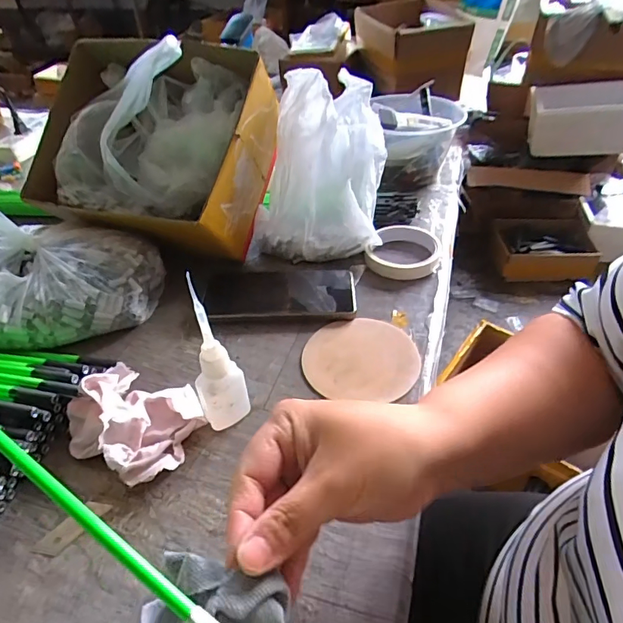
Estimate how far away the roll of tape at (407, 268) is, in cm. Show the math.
Opposite edges: (364, 253), (441, 253)
Real size ≈ 9.2 cm
Size in the image = 441 - 364 = 77 px
Focal length ≈ 450 px
Distance = focal length · real size / size in the image = 450 · 9.2 / 77 = 53.8 cm
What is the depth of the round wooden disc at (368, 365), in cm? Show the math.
Opposite edges: (300, 360), (421, 360)
Real size ≈ 11.5 cm
Size in the image = 421 - 300 = 121 px
Distance = focal length · real size / size in the image = 450 · 11.5 / 121 = 42.8 cm
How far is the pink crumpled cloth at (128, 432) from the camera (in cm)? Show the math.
Opposite edges: (69, 402), (183, 463)
Real size ≈ 10.4 cm
Size in the image = √((183 - 69)² + (463 - 402)²) = 129 px
Distance = focal length · real size / size in the image = 450 · 10.4 / 129 = 36.3 cm
